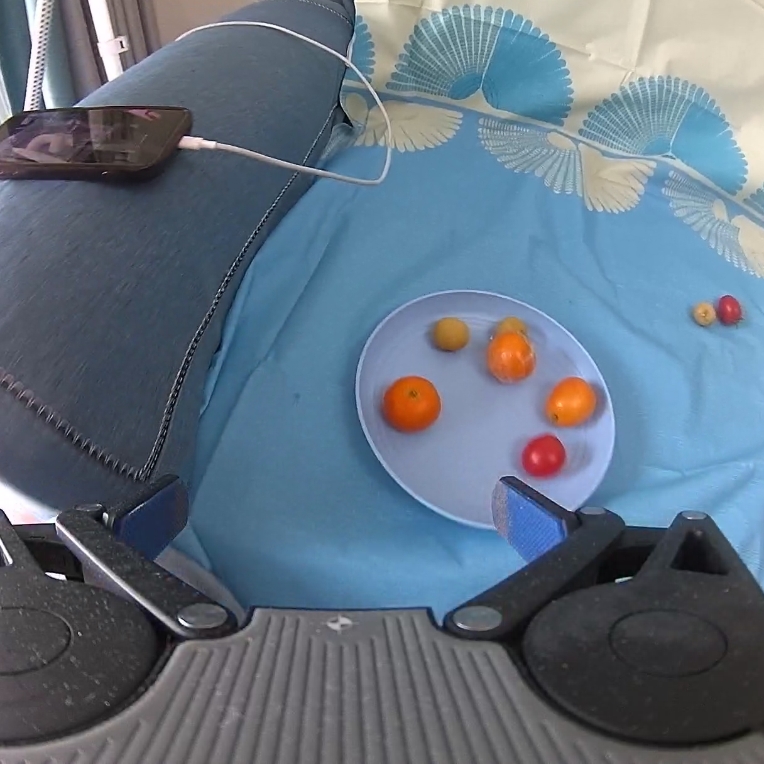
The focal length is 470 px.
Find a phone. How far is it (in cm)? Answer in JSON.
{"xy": [83, 143], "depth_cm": 23.5}
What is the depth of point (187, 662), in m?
0.049
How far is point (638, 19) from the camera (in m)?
0.389
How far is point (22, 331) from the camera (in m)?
0.185
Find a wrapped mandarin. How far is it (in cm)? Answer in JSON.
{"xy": [511, 356], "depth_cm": 32.0}
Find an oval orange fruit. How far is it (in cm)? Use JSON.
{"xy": [572, 400], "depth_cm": 30.4}
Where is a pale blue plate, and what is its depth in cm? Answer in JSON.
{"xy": [407, 487], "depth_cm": 26.9}
